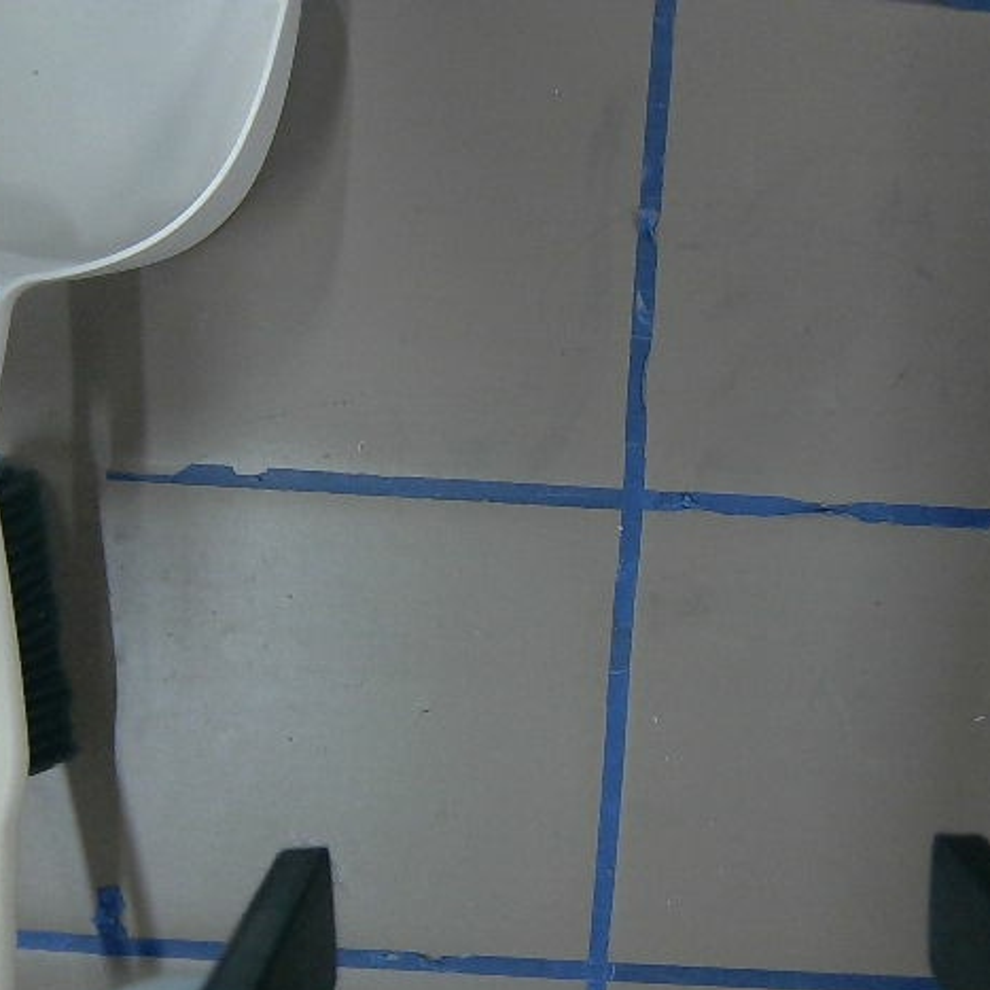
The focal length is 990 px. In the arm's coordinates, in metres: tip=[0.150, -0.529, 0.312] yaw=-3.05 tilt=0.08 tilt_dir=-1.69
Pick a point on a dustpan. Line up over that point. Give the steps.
Dustpan: pixel (60, 138)
Going straight down, the gripper lands at: (569, 605)
Error right in the picture ≈ -0.226 m
Error up in the picture ≈ 0.222 m
Picture right, in the arm's axes = (cos(yaw), sin(yaw)) = (cos(-3.05), sin(-3.05)) = (-0.996, -0.091)
Picture up, in the arm's axes = (-sin(yaw), cos(yaw)) = (0.091, -0.996)
Move = error right × picture right + error up × picture up = -0.226 × (-0.996, -0.091) + 0.222 × (0.091, -0.996) = (0.245, -0.201) m
New position = tip + move = (0.150, -0.529) + (0.245, -0.201) = (0.395, -0.730) m
Length of the move = √(0.245² + (-0.201)²) = 0.317 m
Lined up already (within 0.02 m)? 0.317 ≥ 0.02, so no
